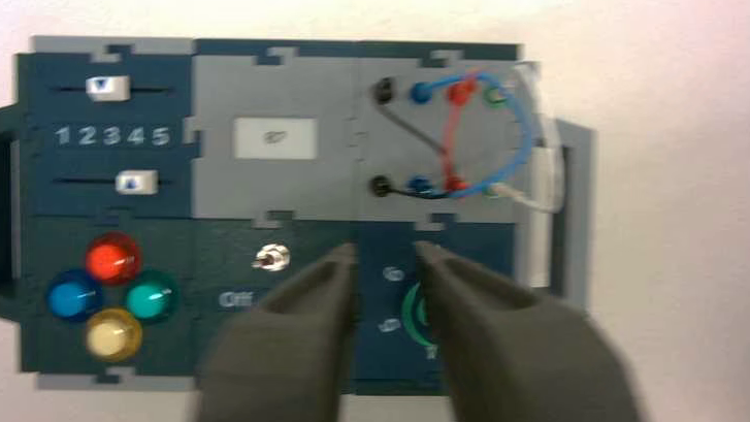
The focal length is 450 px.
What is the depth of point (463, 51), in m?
0.250
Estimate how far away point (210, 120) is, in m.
0.249
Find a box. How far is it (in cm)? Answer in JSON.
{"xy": [272, 88], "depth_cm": 24.8}
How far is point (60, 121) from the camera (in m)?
0.250
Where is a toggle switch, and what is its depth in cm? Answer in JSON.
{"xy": [272, 259], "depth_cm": 25.3}
